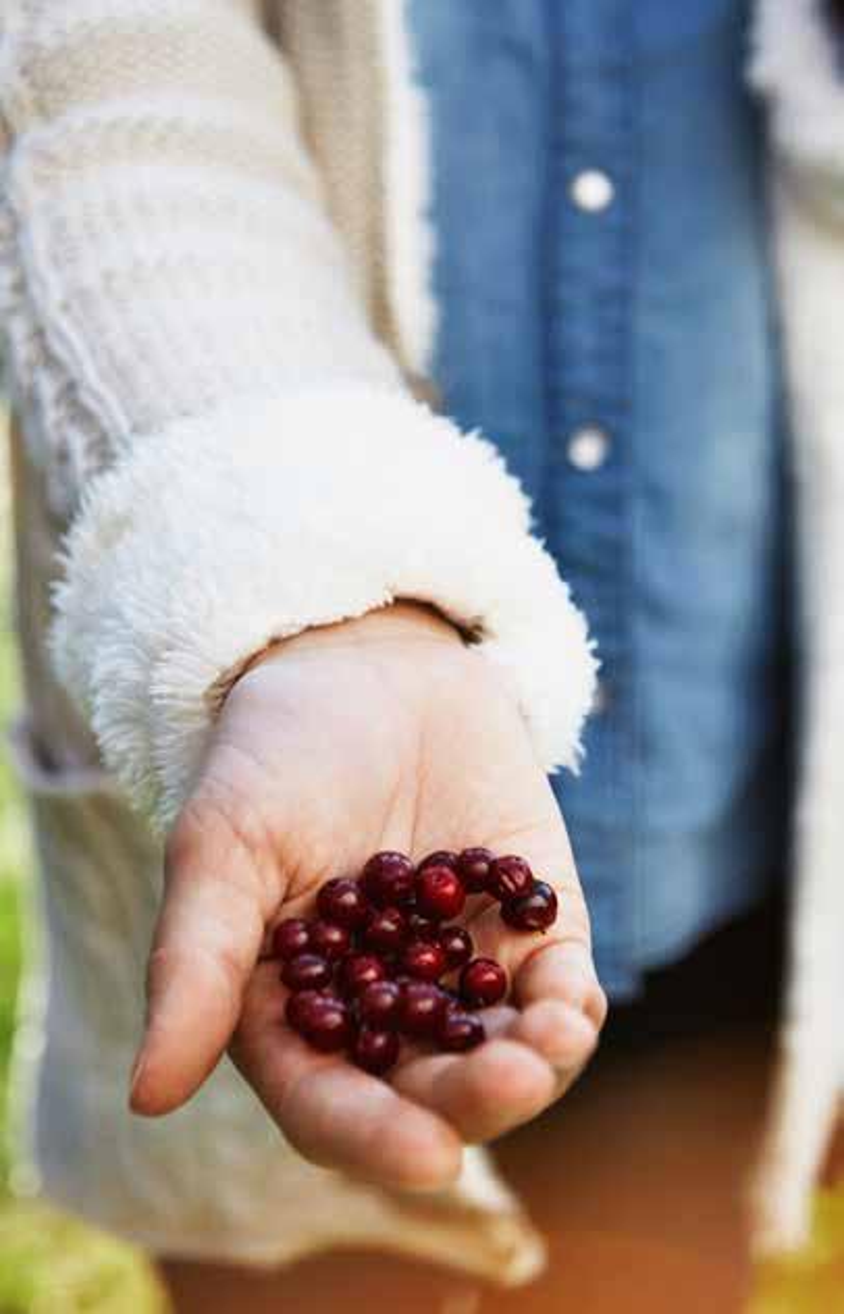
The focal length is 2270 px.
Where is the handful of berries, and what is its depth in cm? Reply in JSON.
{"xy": [402, 953], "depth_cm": 54.3}
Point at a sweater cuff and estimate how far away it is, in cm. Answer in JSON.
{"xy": [298, 566], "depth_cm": 53.4}
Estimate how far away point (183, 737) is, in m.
0.525
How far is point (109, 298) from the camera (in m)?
0.600
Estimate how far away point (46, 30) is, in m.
0.615
